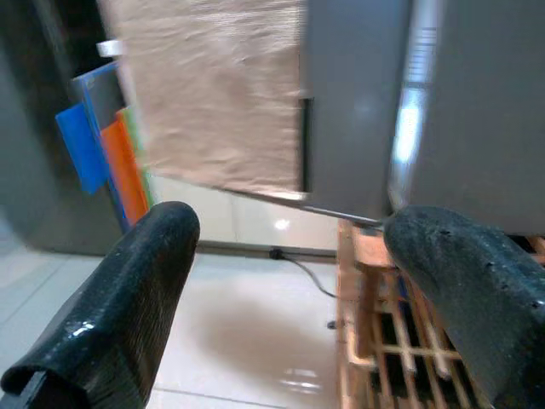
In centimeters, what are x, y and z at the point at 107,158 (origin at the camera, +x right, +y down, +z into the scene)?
(-49.4, -12.7, 101.4)

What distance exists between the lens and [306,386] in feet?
2.832

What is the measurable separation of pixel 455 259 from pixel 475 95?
27.4 centimetres

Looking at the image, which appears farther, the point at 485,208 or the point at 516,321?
the point at 485,208

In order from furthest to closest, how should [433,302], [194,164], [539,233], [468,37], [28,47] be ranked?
[28,47]
[194,164]
[539,233]
[468,37]
[433,302]

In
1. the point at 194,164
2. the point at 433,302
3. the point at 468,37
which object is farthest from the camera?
the point at 194,164

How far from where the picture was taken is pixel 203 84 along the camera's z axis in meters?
0.425

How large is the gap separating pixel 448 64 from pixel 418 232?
0.835 ft

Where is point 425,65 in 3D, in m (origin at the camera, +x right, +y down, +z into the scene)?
(0.130, -0.116, 0.293)

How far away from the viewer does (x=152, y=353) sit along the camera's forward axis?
0.070 meters

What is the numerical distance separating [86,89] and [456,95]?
941 mm

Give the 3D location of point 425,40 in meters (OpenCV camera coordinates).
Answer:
(0.127, -0.134, 0.286)

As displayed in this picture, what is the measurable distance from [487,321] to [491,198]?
0.327 metres

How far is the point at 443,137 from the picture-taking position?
1.038 feet

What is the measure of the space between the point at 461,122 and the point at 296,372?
2.594 ft

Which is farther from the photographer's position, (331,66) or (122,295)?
(331,66)

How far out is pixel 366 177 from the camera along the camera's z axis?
1.219 ft

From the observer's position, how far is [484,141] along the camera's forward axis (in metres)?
0.312

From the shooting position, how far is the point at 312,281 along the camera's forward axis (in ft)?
3.757

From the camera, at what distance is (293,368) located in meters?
0.901

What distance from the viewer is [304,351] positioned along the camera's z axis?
0.937 meters

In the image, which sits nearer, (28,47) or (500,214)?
(500,214)

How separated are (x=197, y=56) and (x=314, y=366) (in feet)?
2.656
